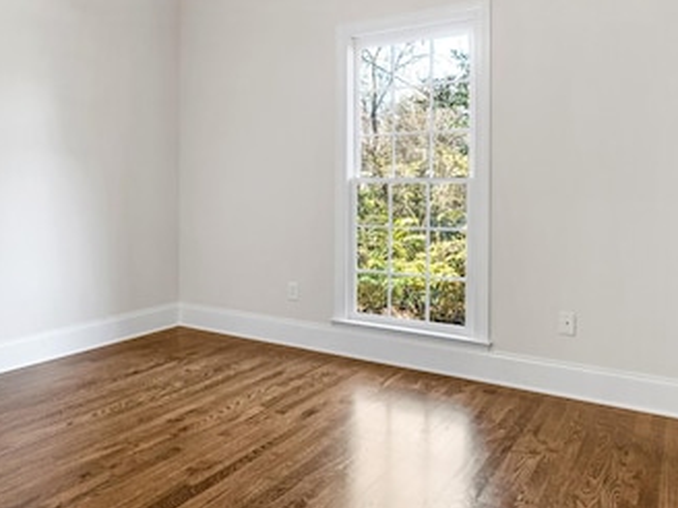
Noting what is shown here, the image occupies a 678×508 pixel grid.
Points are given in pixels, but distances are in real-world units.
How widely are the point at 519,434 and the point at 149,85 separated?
11.4 ft

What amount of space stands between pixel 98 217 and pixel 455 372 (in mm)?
2611

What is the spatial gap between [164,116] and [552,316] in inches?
123

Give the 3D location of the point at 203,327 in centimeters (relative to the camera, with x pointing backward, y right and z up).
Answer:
(-507, -111, -59)

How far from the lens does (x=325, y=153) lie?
4.49 meters

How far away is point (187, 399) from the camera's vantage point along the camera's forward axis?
3.43m

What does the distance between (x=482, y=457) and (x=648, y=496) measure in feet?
1.91

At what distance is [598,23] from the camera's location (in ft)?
11.9

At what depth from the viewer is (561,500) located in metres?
2.61

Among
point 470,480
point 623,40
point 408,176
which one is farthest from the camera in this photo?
point 408,176

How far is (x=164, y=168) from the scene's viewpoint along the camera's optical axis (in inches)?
195

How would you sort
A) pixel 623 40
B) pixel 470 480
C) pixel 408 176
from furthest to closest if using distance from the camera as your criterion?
pixel 408 176 → pixel 623 40 → pixel 470 480

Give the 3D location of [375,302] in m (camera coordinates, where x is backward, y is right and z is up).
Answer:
(-4.46, 0.21, -0.31)

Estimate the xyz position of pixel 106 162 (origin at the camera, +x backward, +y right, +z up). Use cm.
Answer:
(-440, -171, 67)

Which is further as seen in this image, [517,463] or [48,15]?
[48,15]

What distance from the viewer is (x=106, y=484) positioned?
2420 mm

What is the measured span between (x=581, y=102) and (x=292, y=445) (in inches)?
95.0

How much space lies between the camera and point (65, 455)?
2.63 metres

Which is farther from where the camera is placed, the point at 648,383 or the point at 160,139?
the point at 160,139

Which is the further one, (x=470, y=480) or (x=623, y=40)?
(x=623, y=40)

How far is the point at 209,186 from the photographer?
4.97 metres

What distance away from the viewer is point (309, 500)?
244 centimetres

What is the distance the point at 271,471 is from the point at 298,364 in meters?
1.60
